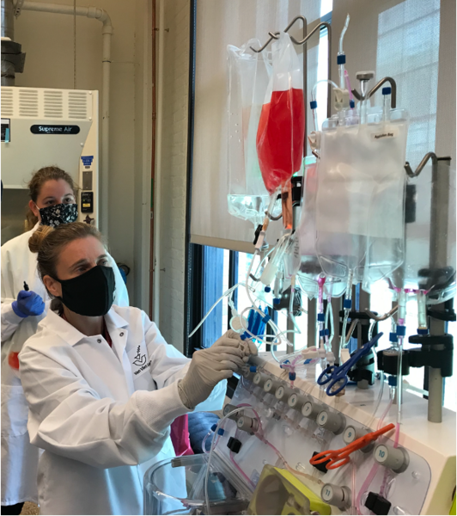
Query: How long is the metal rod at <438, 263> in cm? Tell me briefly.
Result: Around 38 centimeters, longest side.
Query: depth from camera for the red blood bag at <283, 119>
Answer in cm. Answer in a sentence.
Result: I'd say 144 centimeters.
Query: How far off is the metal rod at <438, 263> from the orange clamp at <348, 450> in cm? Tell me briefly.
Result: About 30 centimeters apart.
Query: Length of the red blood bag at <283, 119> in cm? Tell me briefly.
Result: Best guess, 28 centimeters.
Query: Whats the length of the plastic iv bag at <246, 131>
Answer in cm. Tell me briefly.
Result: Maybe 34 centimeters.
